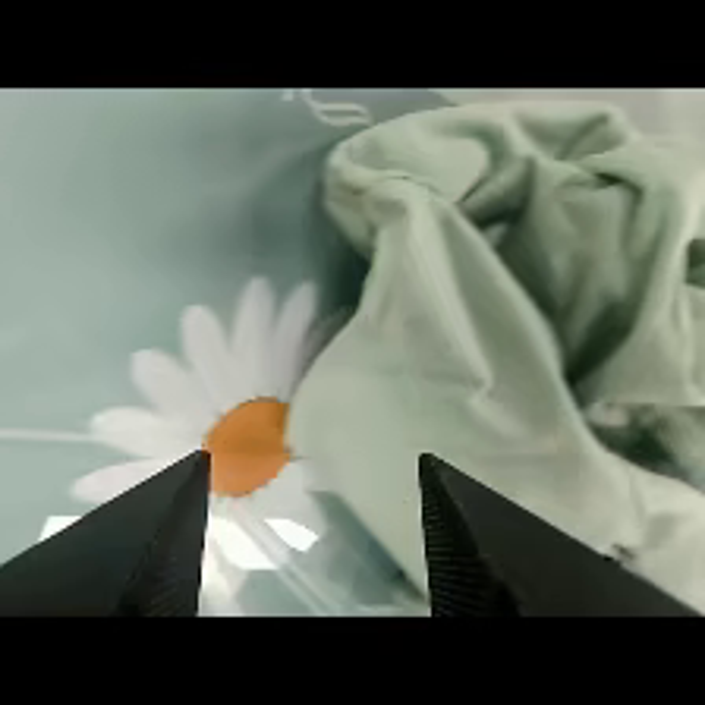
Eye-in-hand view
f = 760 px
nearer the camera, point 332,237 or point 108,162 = point 108,162
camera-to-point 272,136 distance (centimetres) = 22.7
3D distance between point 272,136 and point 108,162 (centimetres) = 5.3
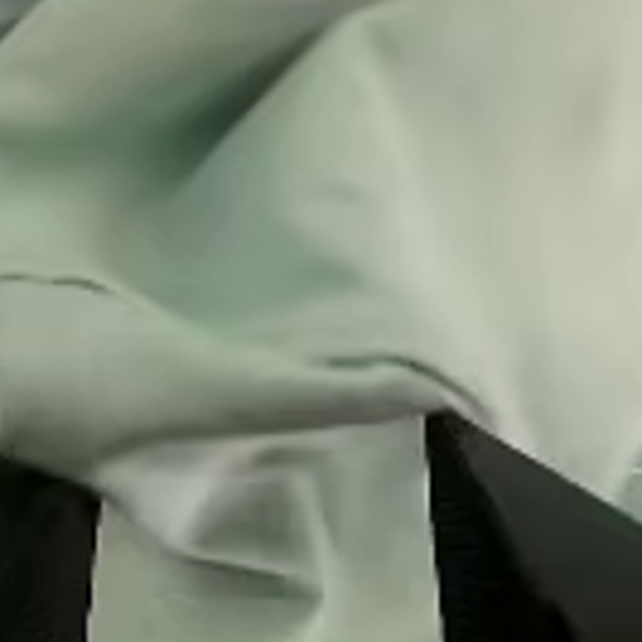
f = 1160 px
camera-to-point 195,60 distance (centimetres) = 19.4
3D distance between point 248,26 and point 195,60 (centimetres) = 1.2
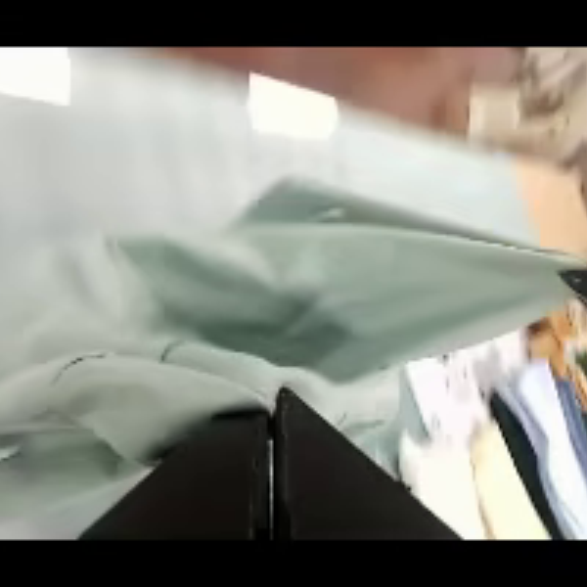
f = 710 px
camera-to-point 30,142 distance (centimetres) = 53.6
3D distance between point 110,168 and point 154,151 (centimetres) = 6.1
